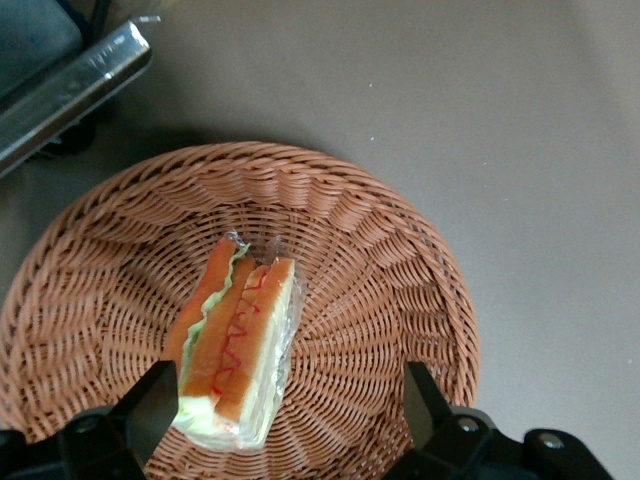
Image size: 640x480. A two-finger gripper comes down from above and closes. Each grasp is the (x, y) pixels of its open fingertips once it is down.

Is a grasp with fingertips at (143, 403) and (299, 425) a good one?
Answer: Yes

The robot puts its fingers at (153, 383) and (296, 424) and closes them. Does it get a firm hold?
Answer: Yes

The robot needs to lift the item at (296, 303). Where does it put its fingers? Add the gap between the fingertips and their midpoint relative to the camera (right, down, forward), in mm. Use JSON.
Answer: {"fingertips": [[124, 367], [290, 401]], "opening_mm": 81, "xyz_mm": [-55, 68, 187]}

